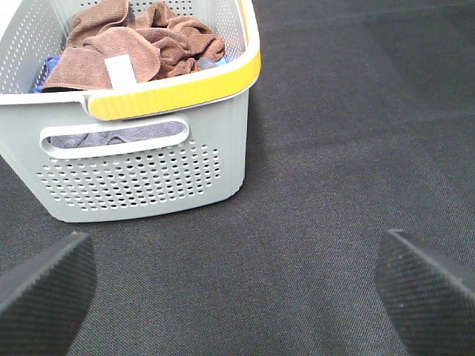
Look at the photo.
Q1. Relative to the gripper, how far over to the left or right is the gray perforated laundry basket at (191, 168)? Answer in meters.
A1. My estimate is 0.04 m left.

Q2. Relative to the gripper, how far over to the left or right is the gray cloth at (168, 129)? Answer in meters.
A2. My estimate is 0.07 m left.

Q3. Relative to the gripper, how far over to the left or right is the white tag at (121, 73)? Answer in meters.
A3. My estimate is 0.12 m left.

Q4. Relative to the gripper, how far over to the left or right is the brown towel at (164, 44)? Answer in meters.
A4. My estimate is 0.08 m left.

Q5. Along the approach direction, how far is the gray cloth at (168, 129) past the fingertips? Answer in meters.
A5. 0.27 m in the pointing direction.

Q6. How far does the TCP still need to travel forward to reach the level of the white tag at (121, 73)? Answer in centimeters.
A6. Approx. 31 cm.

